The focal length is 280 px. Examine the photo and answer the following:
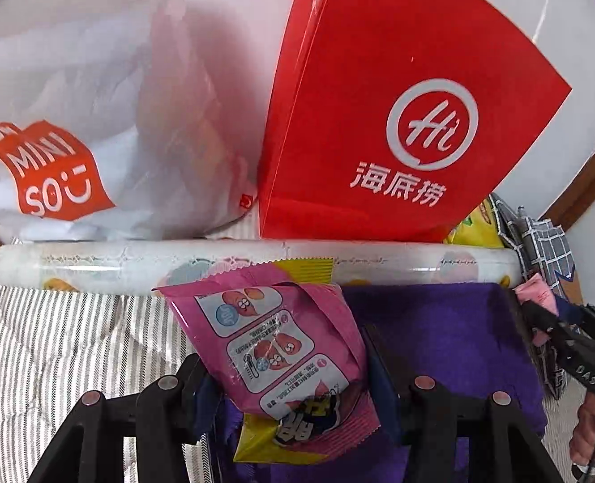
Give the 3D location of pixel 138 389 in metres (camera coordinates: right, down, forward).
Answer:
(-0.115, 0.105, 0.153)

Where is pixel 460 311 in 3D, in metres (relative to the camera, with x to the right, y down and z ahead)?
(0.177, 0.073, 0.255)

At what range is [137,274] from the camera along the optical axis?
17.3cm

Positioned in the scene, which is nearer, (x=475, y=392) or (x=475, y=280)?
(x=475, y=392)

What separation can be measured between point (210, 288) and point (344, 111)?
14.7cm

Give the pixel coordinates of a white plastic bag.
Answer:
(77, 105)

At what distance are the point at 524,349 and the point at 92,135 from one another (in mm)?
433

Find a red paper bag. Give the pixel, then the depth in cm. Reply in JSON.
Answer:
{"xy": [389, 105], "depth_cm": 17.0}

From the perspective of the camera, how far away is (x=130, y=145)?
0.417 feet

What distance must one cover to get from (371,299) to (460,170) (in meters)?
0.15

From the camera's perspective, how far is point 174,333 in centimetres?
18.9

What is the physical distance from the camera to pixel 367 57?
14.1 cm

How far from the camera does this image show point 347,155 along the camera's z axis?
8.07 inches

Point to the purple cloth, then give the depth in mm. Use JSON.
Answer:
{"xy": [434, 333], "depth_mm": 237}

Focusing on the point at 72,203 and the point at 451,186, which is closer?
the point at 72,203

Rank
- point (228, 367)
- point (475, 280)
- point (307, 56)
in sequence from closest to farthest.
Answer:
1. point (228, 367)
2. point (307, 56)
3. point (475, 280)

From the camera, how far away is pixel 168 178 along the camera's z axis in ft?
0.54

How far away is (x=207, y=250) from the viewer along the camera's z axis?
19.2cm

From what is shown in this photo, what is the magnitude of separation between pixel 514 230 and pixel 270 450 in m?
0.45

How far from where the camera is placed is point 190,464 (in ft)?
0.42

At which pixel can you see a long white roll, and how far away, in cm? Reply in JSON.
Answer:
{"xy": [121, 266], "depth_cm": 17.0}
